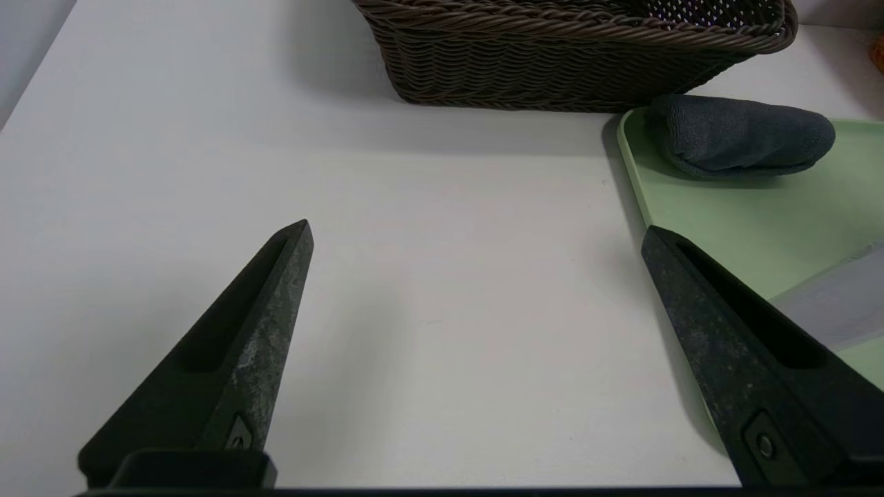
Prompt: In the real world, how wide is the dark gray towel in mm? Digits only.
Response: 54

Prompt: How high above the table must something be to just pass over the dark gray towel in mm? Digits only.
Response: 54

